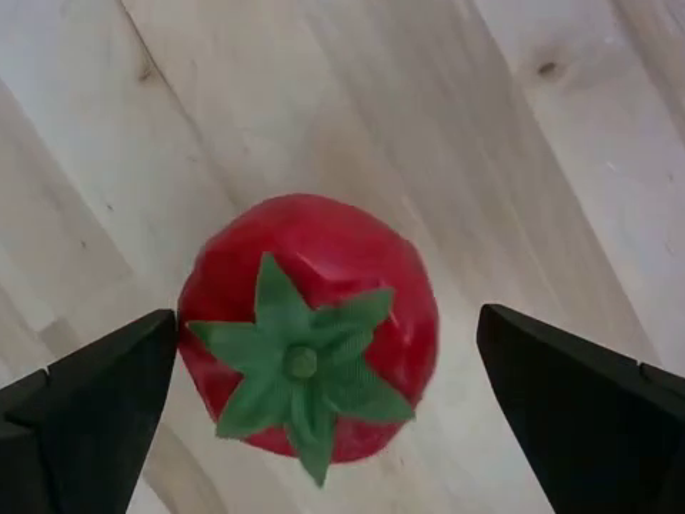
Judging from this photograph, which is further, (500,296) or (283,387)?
(500,296)

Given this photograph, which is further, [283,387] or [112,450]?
[283,387]

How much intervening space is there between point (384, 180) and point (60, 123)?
0.345 ft

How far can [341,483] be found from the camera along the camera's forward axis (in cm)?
16.9

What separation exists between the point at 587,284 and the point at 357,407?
0.099 meters

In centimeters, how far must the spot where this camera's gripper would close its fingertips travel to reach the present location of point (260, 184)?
6.0

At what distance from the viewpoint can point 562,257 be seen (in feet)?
0.503

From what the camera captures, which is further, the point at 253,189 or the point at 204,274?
the point at 253,189

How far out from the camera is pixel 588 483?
79 mm

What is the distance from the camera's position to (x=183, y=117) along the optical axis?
0.461 ft

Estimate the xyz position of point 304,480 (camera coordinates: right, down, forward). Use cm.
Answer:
(-1.4, 8.2, 16.9)

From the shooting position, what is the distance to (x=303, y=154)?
5.68 inches

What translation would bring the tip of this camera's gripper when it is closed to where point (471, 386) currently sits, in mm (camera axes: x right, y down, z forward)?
(44, 26, 52)

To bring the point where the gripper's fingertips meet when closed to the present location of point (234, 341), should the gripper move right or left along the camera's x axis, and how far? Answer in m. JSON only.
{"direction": "left", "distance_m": 0.021}

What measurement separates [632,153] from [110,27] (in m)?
0.163

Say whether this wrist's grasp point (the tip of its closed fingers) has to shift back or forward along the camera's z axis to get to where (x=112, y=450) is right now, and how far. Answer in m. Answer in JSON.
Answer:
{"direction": "back", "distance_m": 0.037}

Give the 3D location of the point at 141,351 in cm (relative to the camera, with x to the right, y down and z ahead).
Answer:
(-3.7, 1.8, 8.2)

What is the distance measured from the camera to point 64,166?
0.142 metres

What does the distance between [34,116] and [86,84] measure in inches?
0.81

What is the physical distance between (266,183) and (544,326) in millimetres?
89

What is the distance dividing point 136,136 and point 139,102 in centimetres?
1.1

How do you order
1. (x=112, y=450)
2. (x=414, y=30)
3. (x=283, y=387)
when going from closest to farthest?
(x=112, y=450)
(x=283, y=387)
(x=414, y=30)

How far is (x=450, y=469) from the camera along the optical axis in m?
0.169

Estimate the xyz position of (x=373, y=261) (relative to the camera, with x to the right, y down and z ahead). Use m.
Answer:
(0.006, 0.001, 0.101)

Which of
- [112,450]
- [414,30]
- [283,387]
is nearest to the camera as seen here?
[112,450]

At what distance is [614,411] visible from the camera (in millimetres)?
73

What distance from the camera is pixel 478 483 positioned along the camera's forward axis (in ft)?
0.559
